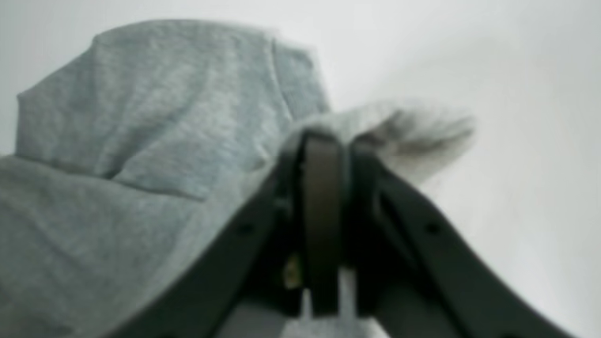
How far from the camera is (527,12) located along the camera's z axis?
0.658 ft

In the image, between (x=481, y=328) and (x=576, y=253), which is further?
(x=576, y=253)

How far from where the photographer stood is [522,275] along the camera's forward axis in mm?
192

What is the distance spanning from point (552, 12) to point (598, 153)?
0.227ft

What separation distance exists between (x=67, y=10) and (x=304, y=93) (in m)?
0.26

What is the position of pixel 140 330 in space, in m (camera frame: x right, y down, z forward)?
(-0.022, 0.023, 0.062)

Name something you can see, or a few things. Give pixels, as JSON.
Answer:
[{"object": "t-shirt", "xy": [149, 131]}]

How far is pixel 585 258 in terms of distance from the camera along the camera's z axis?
18.0 centimetres

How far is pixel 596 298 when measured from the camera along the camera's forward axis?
0.18m

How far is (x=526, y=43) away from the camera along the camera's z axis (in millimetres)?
200

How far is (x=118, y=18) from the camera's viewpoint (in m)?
0.36

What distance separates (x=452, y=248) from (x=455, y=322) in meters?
0.02

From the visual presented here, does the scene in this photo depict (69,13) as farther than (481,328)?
Yes

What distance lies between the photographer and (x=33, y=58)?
42.4 cm

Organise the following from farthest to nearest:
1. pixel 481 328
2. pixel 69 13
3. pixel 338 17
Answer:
pixel 69 13 → pixel 338 17 → pixel 481 328

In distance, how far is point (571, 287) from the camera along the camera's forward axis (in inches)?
7.13

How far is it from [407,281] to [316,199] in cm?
2.6

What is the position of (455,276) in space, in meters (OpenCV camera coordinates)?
(0.026, 0.018, 0.069)
